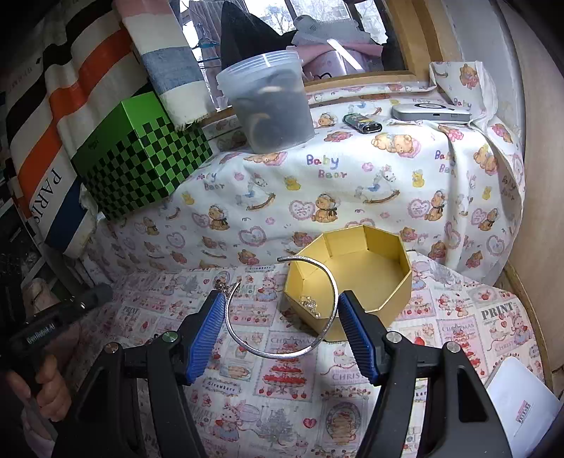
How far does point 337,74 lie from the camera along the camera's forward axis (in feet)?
0.935

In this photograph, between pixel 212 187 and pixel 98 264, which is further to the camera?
pixel 98 264

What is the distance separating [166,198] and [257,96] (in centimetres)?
17.5

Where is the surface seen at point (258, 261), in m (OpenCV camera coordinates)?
(-0.033, 0.033, 0.303)

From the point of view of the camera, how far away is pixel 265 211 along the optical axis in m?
0.249

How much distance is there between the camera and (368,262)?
24.0cm

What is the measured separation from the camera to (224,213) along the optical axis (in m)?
0.259

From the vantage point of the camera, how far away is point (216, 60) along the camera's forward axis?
0.612 m

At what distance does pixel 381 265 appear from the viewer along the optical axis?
22.8cm

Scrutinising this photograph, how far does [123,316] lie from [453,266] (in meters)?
0.504

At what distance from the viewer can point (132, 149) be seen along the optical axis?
189 millimetres

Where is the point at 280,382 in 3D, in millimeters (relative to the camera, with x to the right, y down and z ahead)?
(-2, 131, 164)

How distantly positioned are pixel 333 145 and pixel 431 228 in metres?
0.152

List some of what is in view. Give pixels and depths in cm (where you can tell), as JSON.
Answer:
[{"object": "printed cloth", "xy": [282, 395], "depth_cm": 15.3}, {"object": "lidded tub", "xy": [271, 106], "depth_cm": 18.6}, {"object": "open bangle", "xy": [282, 347]}, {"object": "open octagonal box", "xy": [356, 278], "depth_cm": 22.8}, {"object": "checkered box", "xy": [141, 159], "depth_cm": 19.7}, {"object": "lighter", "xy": [363, 123], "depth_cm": 18.9}]

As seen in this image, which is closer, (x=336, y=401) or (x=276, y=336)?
(x=336, y=401)

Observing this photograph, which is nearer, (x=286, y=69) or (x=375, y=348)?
(x=375, y=348)

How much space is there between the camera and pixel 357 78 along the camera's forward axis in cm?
25.1

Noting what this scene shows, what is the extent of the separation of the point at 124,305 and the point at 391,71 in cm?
61.2
